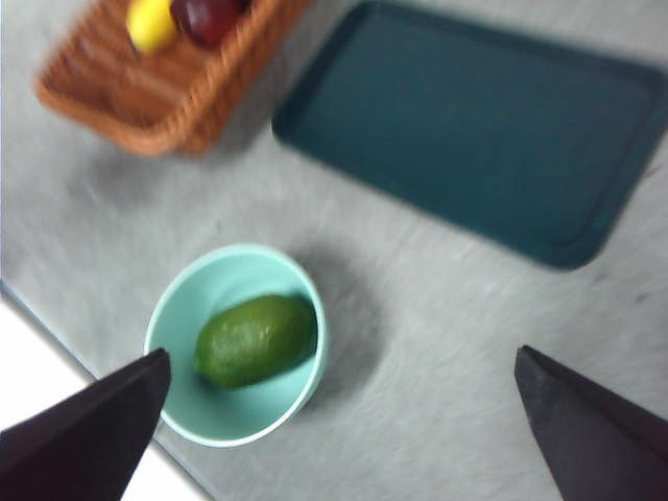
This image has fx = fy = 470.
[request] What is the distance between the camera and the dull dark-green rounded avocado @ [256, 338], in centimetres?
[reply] approx. 28.7 cm
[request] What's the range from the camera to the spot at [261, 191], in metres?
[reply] approx. 0.385 m
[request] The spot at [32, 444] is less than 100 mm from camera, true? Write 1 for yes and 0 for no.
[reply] 1
